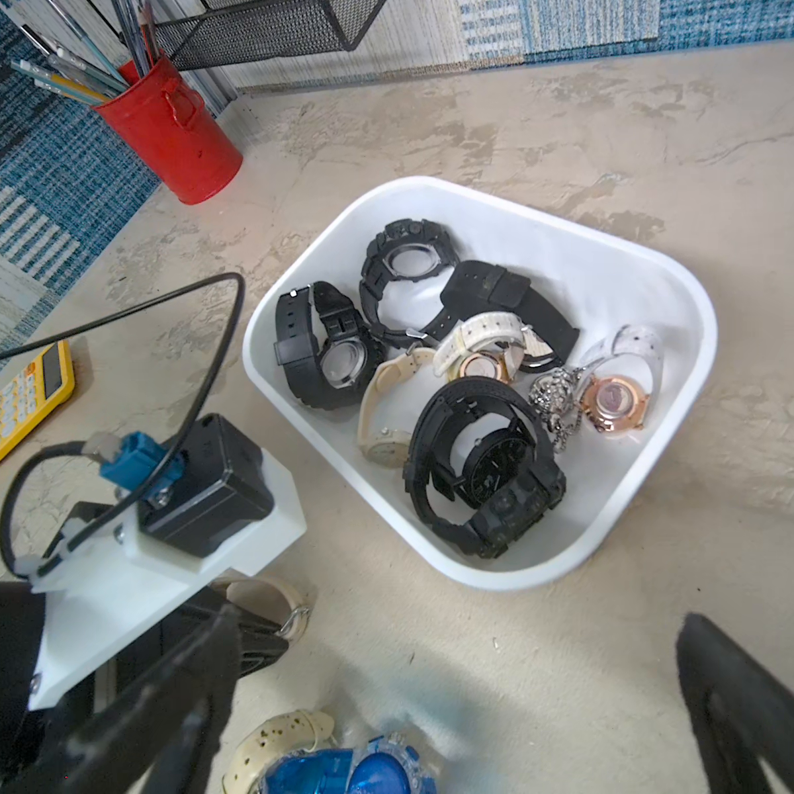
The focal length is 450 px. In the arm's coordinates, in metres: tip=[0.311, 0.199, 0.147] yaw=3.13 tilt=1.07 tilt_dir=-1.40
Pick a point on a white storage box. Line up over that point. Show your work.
White storage box: at (587, 262)
Going straight down, the gripper lands at: (555, 680)
Error right in the picture: about 0.046 m
Error up in the picture: about 0.178 m
Picture right, in the arm's axes = (cos(yaw), sin(yaw)) = (cos(3.13), sin(3.13)) = (-1.000, 0.012)
Picture up, in the arm's axes = (-sin(yaw), cos(yaw)) = (-0.012, -1.000)
Move = error right * picture right + error up * picture up = 0.046 * (-1.000, 0.012) + 0.178 * (-0.012, -1.000) = (-0.048, -0.177) m
Goal = tip + move = (0.311, 0.199) + (-0.048, -0.177) = (0.263, 0.022) m
Length of the move = sqrt((-0.048)^2 + (-0.177)^2) = 0.183 m
Lined up to begin with (within 0.02 m)? 0.183 >= 0.02, so no
